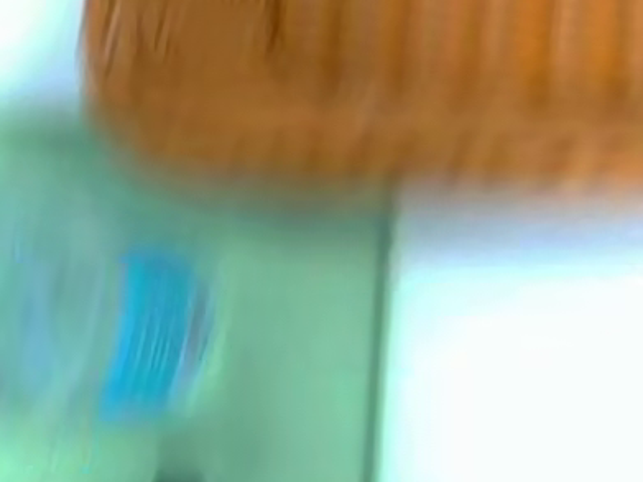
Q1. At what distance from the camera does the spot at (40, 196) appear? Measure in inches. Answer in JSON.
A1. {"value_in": 15.1}

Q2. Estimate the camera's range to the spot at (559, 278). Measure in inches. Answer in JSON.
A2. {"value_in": 14.0}

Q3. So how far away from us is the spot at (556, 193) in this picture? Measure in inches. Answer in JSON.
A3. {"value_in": 11.0}

